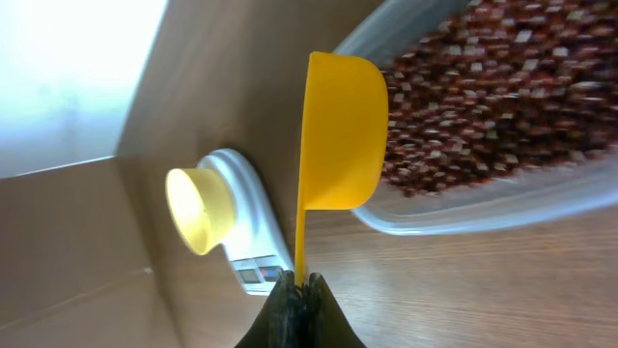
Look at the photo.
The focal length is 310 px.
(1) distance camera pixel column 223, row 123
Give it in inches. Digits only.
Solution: 18.0
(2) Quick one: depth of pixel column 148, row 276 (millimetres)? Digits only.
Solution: 1073
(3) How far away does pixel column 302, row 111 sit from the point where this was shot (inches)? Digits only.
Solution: 12.9
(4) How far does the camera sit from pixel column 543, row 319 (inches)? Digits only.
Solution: 8.1
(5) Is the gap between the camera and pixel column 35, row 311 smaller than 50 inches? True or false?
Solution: true
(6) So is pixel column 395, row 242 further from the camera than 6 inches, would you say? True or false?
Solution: true
